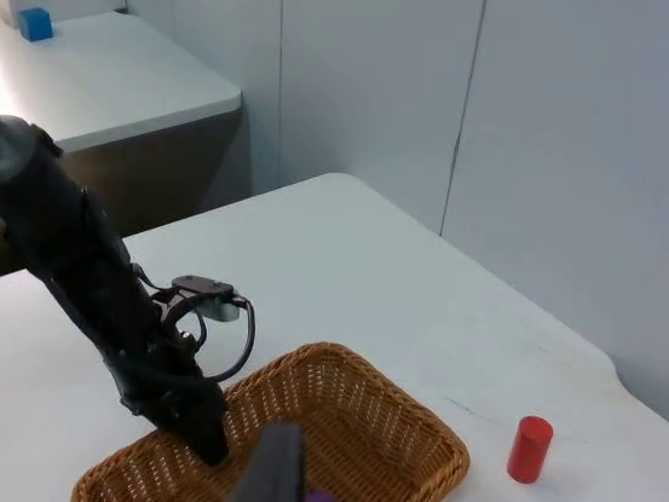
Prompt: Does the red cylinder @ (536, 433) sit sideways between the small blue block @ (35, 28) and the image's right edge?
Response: Yes.

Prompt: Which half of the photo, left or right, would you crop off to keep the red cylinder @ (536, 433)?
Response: Left.

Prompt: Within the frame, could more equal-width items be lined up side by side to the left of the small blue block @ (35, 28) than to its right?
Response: No.

